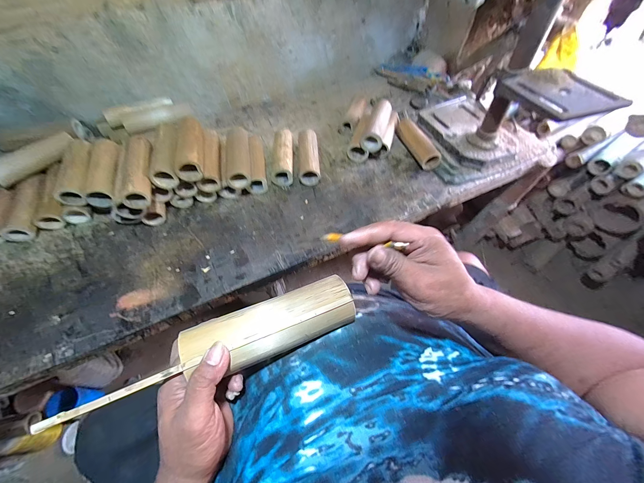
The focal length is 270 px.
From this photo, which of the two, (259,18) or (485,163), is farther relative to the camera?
(259,18)

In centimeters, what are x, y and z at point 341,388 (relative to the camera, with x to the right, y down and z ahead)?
(1.8, 14.0, 25.9)

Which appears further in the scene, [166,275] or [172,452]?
[166,275]

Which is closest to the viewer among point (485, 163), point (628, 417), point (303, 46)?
point (628, 417)

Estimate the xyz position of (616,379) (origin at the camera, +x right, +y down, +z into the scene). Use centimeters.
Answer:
(27.2, 12.8, 25.2)

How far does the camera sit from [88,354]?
0.52m

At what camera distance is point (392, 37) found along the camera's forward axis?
1.02 meters

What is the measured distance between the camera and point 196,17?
0.75 metres

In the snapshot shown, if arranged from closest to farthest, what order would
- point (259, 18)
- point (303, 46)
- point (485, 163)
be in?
1. point (485, 163)
2. point (259, 18)
3. point (303, 46)

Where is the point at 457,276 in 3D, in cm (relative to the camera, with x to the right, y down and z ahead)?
(11.8, 3.1, 23.8)

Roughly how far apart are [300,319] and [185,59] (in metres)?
0.90

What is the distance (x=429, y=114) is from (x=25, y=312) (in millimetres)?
1112

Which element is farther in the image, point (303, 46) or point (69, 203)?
point (303, 46)

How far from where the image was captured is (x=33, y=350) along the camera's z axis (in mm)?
500

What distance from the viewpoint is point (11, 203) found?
2.044ft

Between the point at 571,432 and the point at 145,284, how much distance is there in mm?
670

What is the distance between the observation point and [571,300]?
1116mm

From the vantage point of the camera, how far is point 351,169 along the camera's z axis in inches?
30.09

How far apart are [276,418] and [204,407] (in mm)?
69

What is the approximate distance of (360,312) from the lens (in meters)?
0.34

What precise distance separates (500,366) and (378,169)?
0.60 meters

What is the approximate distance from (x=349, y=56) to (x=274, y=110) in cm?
36.5

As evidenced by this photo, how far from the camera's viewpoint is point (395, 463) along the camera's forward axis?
19.2 centimetres
